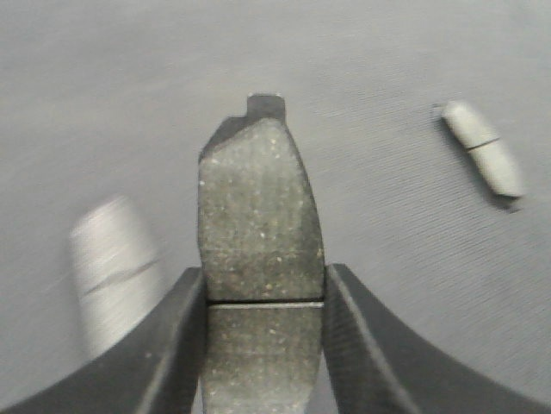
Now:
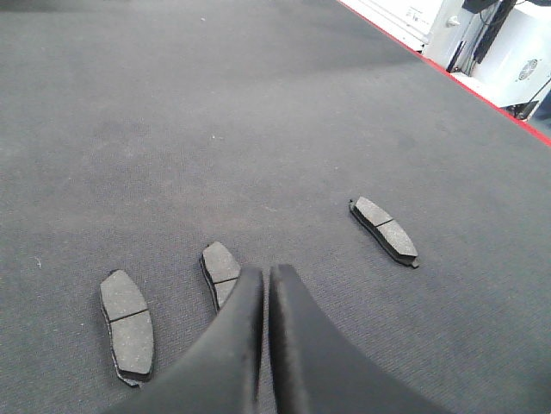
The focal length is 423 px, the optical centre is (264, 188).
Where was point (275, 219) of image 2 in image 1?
[332, 127]
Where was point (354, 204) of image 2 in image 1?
[442, 112]
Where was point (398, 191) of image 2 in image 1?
[502, 91]
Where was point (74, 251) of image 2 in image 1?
[50, 162]
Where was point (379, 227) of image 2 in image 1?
[473, 150]
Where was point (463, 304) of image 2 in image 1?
out of view
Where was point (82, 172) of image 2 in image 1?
[61, 36]
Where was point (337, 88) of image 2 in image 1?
out of view
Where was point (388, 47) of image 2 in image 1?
out of view
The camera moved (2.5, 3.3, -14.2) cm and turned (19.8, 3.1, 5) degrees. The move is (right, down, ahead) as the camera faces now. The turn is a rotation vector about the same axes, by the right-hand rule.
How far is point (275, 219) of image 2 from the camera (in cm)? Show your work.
Match in image 1: (332, 127)
Lens distortion: small
Without the rotation = (332, 127) rotated by (-19.8, -3.1, -5) degrees = (310, 270)
Parallax in y = 270 - 219 = 51 px
Pixels from centre = 270 - 188 = 82 px
Depth = (focal length · move down - pixels from centre · move ahead) / parallax = (423 · 3.3 - 82 · (-14.2)) / 51 = (1395.9 - (-1164.4)) / 51 = 2560.3 / 51 = 50.2 cm
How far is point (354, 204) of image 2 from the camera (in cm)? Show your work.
Match in image 1: (442, 112)
Lens distortion: small
Without the rotation = (442, 112) rotated by (-19.8, -3.1, -5) degrees = (414, 246)
Parallax in x = 414 - 354 = 60 px
Pixels from centre = 414 - 264 = 150 px
Depth = (focal length · move right - pixels from centre · move ahead) / parallax = (423 · 2.5 - 150 · (-14.2)) / 60 = (1057.5 - (-2130)) / 60 = 3187.5 / 60 = 53.1 cm
